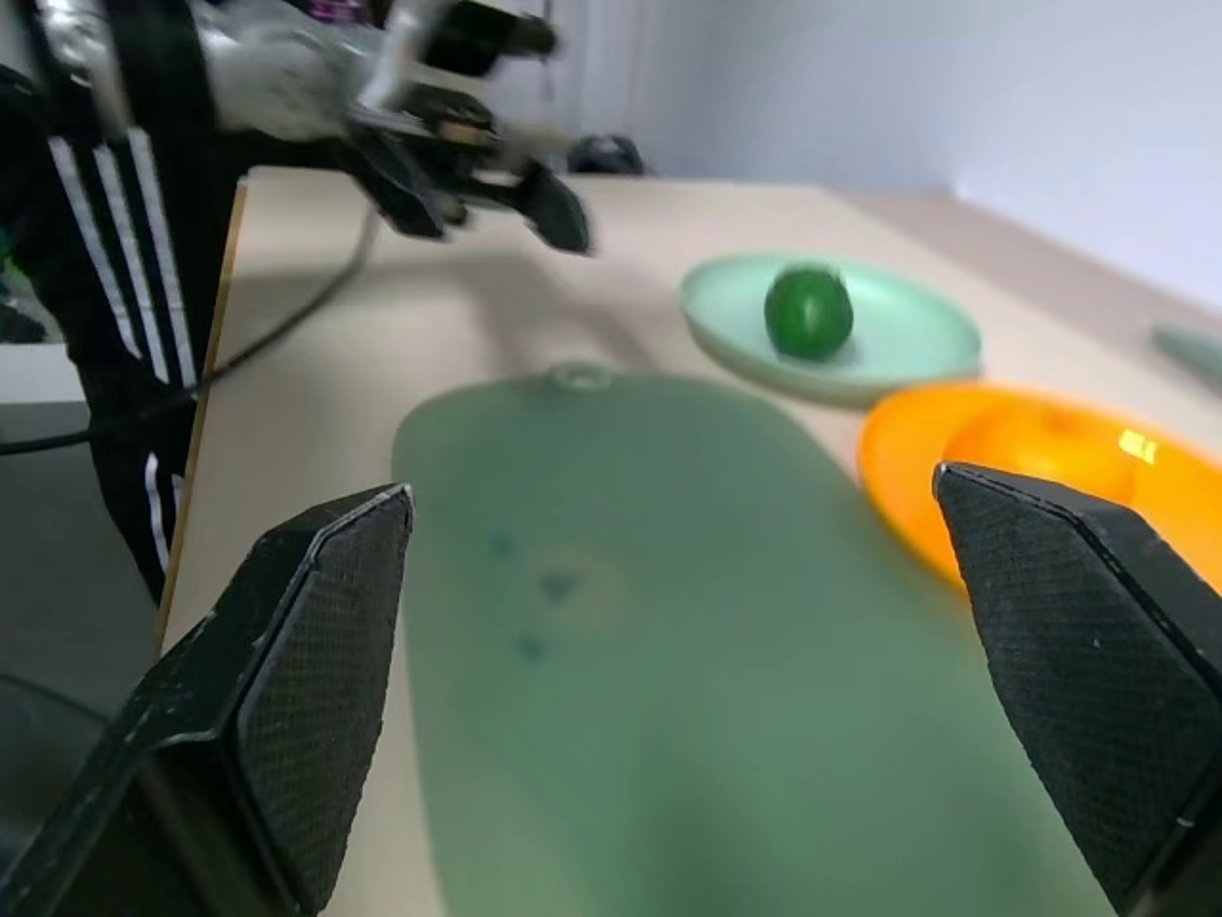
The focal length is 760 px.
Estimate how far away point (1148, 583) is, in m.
0.066
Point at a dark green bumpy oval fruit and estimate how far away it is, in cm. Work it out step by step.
Location: (808, 310)
Edges: (766, 313), (852, 313)
Apparent size = 852 - 766 = 86 px
Actual size ≈ 5.0 cm
Depth = focal length × actual size / apparent size = 760 × 5.0 / 86 = 44.2 cm
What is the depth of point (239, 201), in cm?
67.8
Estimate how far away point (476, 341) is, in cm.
43.7
